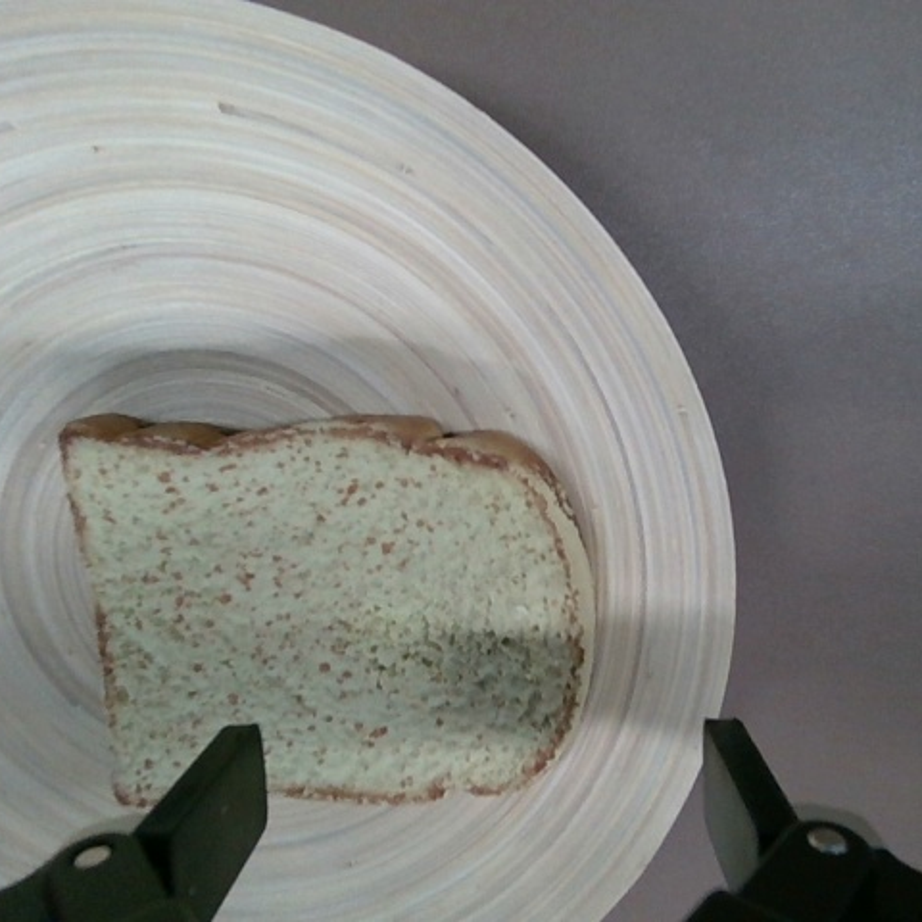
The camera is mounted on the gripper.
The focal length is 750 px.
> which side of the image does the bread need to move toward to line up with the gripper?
Right
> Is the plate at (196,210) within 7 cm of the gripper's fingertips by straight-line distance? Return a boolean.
False
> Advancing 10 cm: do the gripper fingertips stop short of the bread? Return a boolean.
False
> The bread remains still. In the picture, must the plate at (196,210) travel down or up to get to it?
Down
